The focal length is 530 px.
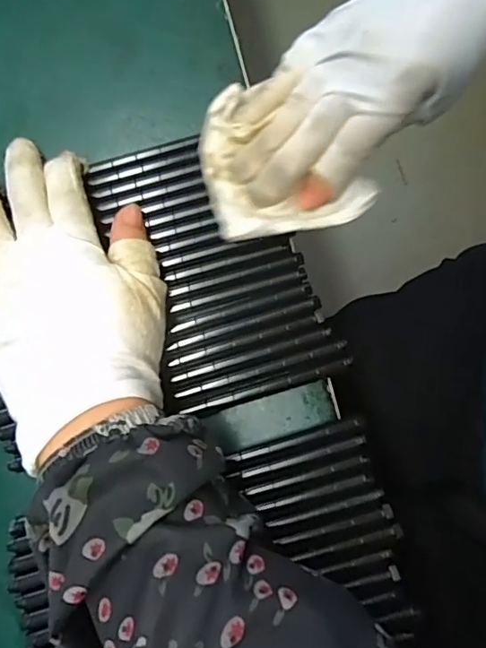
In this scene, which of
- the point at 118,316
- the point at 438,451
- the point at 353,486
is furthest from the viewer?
the point at 438,451

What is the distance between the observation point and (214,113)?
0.842ft

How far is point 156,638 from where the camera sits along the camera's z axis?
18.2 cm

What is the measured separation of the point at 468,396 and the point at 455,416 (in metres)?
0.019

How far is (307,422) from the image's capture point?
27.0cm

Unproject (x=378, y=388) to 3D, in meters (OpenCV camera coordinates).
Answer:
(0.106, 0.047, 0.443)

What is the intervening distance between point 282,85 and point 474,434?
298 millimetres

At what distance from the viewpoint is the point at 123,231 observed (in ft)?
0.846

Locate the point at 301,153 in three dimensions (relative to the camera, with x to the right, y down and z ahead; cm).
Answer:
(2.9, -8.4, 25.2)

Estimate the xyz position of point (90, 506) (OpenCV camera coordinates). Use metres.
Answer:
(-0.054, 0.062, 0.195)

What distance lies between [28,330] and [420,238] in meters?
0.953

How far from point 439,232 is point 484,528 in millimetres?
775

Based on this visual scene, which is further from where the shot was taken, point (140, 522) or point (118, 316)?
point (118, 316)

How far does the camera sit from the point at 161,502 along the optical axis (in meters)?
0.196

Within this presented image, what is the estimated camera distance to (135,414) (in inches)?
8.58

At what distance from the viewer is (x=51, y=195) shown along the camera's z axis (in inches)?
10.12

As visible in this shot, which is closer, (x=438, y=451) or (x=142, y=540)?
(x=142, y=540)

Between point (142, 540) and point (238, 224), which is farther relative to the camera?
point (238, 224)

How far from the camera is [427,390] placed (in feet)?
1.440

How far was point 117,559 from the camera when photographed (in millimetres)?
193

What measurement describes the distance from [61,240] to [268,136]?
4.58 inches

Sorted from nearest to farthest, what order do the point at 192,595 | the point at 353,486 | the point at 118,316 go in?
1. the point at 192,595
2. the point at 118,316
3. the point at 353,486

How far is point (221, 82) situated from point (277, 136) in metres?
0.064
